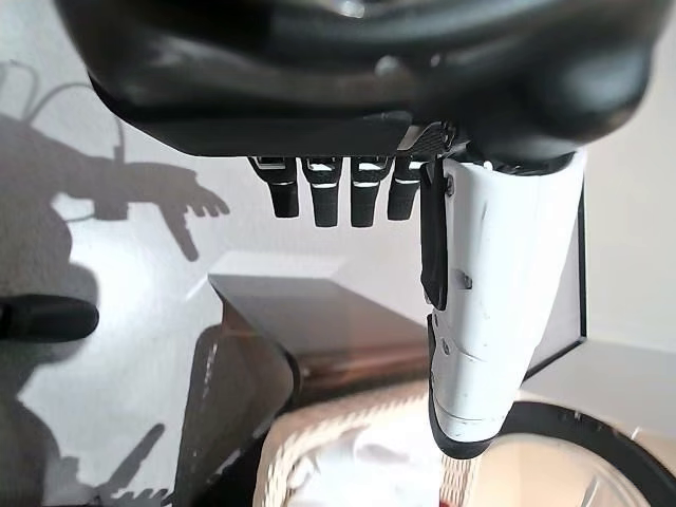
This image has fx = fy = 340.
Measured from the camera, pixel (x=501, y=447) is 56 cm away.
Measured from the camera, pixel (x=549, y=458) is 54 cm away.
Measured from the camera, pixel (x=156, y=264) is 56 cm away.
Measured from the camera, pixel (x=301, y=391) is 32 cm away.
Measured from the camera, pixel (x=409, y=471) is 33 cm away.
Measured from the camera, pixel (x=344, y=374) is 35 cm away.
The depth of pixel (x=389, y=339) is 42 cm.
